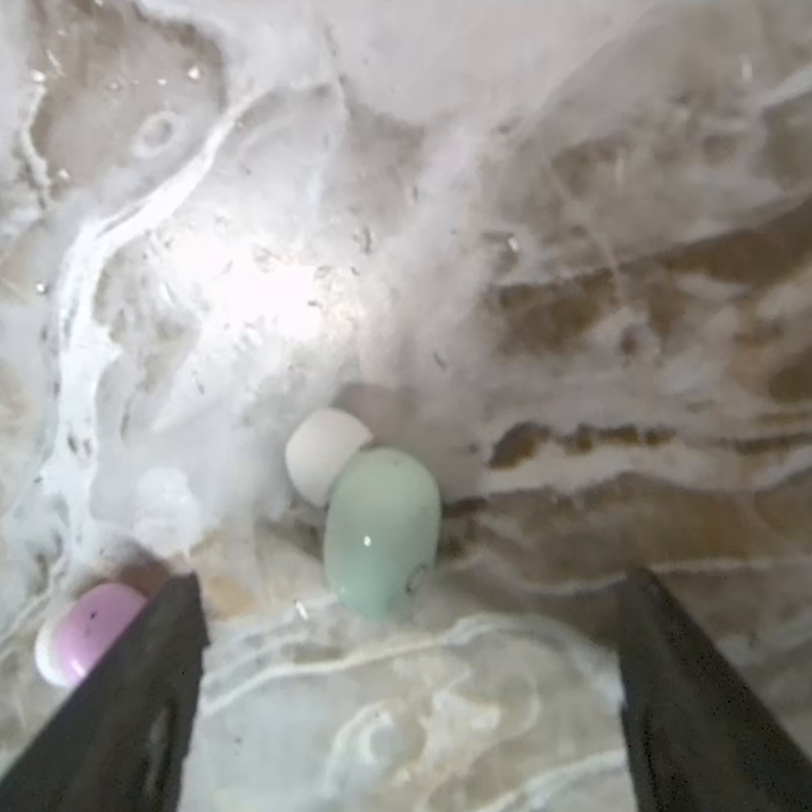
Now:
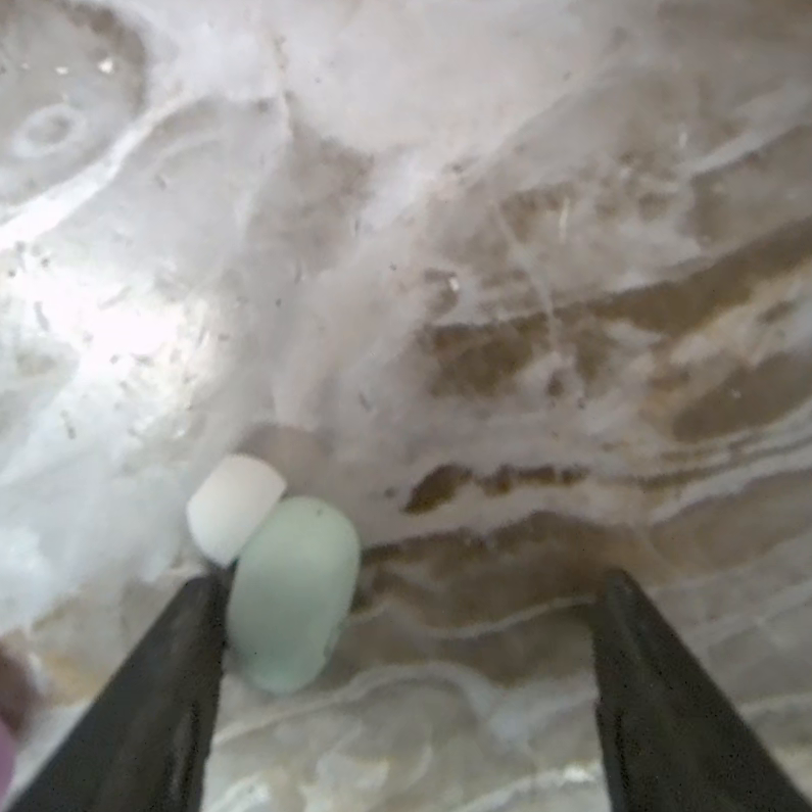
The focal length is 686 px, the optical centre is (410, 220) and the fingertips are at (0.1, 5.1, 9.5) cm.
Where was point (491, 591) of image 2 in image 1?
[583, 550]
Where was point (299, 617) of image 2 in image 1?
[381, 564]
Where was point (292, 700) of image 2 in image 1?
[402, 637]
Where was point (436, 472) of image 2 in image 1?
[515, 429]
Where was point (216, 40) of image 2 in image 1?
[276, 37]
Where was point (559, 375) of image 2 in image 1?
[631, 332]
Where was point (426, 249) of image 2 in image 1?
[482, 212]
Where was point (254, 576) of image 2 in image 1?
[340, 521]
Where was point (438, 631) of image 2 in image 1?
[534, 585]
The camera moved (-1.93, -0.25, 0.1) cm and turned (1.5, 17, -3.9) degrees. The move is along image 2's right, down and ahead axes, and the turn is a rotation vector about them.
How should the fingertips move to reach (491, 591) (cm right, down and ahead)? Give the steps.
Match in image 1: (583, 550)
Lens distortion: small
Corrected for the turn = (583, 550) rotated by (-1.5, -17, 3.9) degrees = (354, 568)
Parallax in x = 354 - 491 = -137 px
Pixels from centre = 354 - 410 = -56 px
Depth = (focal length * move right - pixels from centre * move ahead) / parallax = (686 * (-1.93) - (-56) * 0.1) / (-137) = (-1323.98 - (-5.6)) / (-137) = -1318.38 / (-137) = 9.6 cm
Right of the camera: about 1.1 cm
Down from the camera: about 4.8 cm
From the fingertips = (right, down, depth) - fingertips = (1.1, 4.8, 9.6) - (0.1, 5.1, 9.5) = (1.0, -0.3, 0.1) cm
Between the fingers? yes
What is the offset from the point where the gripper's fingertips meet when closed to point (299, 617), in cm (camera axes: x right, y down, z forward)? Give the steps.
Match in image 1: (381, 564)
Lens distortion: small
Corrected for the turn = (381, 564) rotated by (-1.5, -17, 3.9) degrees = (140, 600)
Parallax in x = 140 - 299 = -159 px
Pixels from centre = 140 - 410 = -270 px
Depth = (focal length * move right - pixels from centre * move ahead) / parallax = (686 * (-1.93) - (-270) * 0.1) / (-159) = (-1323.98 - (-27)) / (-159) = -1296.98 / (-159) = 8.2 cm
Right of the camera: about -1.3 cm
Down from the camera: about 4.4 cm
From the fingertips = (right, down, depth) - fingertips = (-1.3, 4.4, 8.2) - (0.1, 5.1, 9.5) = (-1.4, -0.7, -1.3) cm
Between the fingers? maybe
